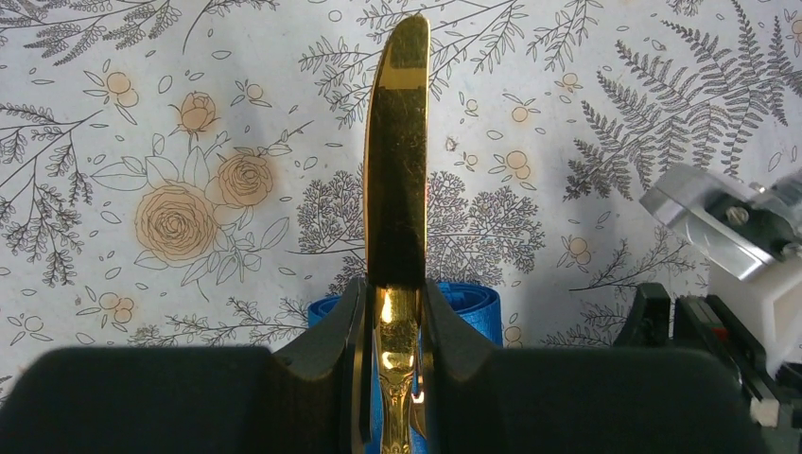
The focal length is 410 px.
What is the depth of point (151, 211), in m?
0.201
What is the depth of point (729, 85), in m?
0.228
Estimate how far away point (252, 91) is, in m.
0.201
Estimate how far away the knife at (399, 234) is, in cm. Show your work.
Physical size ~ 1.8 cm
Opposite edges: (365, 233), (425, 235)
Size in the image = sqrt((425 - 365)**2 + (235 - 233)**2) = 60 px
Depth = focal length * physical size / size in the image = 410 * 1.8 / 60 = 12.3 cm
